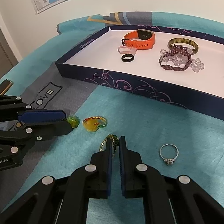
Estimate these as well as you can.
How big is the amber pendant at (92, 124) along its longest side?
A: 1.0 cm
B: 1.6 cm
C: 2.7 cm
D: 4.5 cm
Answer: C
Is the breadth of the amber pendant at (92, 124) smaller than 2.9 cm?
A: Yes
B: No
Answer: A
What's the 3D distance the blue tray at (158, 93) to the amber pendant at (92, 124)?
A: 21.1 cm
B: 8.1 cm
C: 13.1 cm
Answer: B
